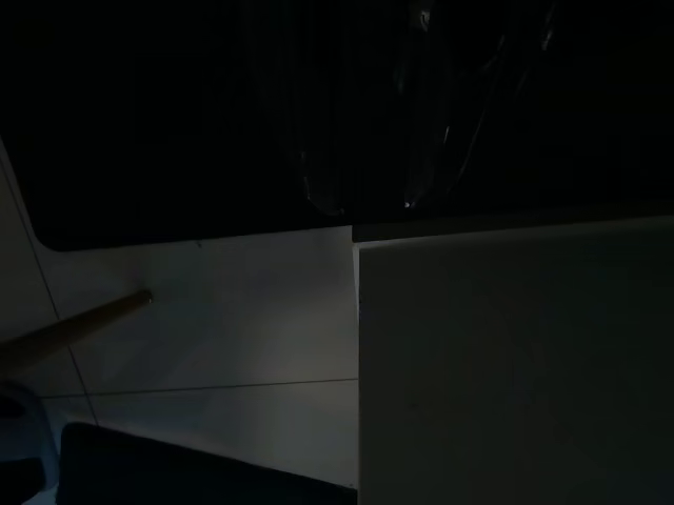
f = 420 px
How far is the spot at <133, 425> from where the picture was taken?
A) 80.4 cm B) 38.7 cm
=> A
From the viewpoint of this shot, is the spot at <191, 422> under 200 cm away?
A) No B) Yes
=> B
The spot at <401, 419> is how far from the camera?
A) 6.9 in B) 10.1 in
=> B
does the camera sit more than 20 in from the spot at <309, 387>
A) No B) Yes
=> B
